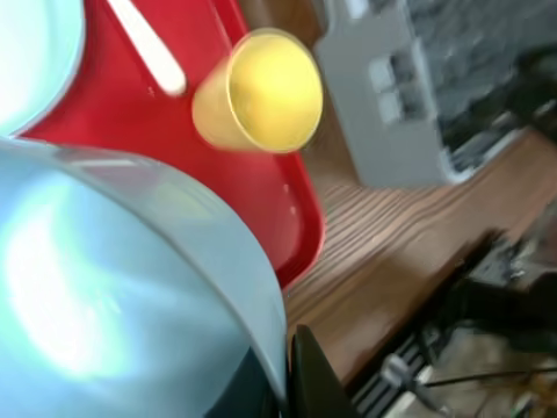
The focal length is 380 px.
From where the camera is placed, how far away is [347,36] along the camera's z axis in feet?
1.11

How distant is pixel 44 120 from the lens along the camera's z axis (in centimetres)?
24.5

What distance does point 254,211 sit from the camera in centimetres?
33.4

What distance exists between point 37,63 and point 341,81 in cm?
25.0

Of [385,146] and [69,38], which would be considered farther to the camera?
[385,146]

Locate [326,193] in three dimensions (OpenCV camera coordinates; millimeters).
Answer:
(49, -16, 383)

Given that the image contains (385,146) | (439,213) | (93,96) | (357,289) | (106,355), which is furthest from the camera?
(439,213)

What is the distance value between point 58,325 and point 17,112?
15.6cm

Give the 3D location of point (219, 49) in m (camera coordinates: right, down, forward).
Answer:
(-0.048, -0.131, 0.310)

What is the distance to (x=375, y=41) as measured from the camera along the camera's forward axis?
0.32 meters

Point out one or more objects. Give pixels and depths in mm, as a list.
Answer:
- bowl [91, 289]: 147 mm

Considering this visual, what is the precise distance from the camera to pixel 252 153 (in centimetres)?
33.1

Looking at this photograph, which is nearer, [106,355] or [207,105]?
[106,355]

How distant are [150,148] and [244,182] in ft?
0.27

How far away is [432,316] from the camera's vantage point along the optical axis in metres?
0.45

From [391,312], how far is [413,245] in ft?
0.28

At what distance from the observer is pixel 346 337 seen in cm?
40.5

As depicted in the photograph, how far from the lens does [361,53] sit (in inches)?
13.29
